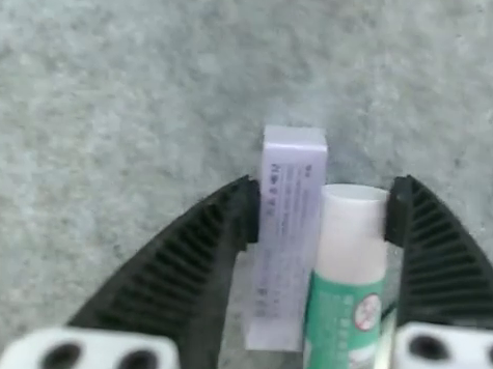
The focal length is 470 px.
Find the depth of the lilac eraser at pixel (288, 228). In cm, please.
11.9 centimetres.
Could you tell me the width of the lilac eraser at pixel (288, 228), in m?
0.015 metres.
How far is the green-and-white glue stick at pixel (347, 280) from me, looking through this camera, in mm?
120 millimetres.
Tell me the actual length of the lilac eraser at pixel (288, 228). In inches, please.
2.4 inches.
